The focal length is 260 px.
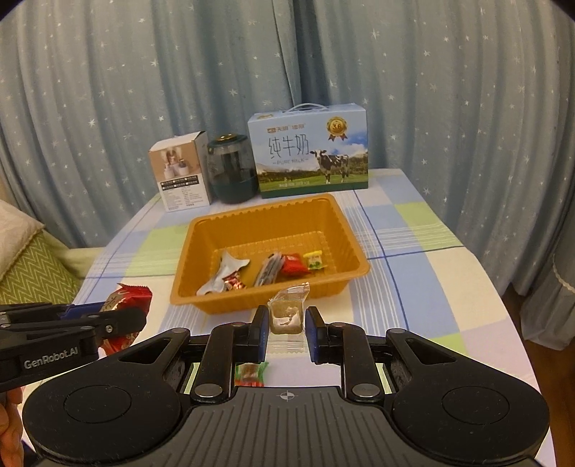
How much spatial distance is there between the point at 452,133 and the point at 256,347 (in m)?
0.91

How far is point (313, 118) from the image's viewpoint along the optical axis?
55.1 cm

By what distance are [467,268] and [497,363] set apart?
0.18 m

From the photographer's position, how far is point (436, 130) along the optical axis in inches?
27.85

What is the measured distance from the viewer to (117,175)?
86.6cm

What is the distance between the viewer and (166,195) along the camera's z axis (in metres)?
0.66

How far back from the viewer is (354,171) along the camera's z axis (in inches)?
24.48

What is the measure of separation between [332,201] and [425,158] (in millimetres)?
533

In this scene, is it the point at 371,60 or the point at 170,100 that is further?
the point at 170,100

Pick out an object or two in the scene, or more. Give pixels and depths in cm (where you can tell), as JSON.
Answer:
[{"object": "clear-wrapped brown candy", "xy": [286, 314]}, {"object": "green pillow", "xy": [32, 266]}, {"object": "tray", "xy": [354, 248], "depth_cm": 37.2}]

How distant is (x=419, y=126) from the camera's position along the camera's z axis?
28.27 inches

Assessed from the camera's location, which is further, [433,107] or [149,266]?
[433,107]

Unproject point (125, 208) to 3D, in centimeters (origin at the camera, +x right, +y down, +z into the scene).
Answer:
(-65.5, -16.3, 94.7)

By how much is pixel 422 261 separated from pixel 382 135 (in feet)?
1.62

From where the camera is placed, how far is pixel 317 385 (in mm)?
282

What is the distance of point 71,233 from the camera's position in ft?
3.45

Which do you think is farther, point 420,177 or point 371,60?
point 420,177

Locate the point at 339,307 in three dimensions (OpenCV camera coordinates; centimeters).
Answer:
(7.5, 8.3, 37.2)
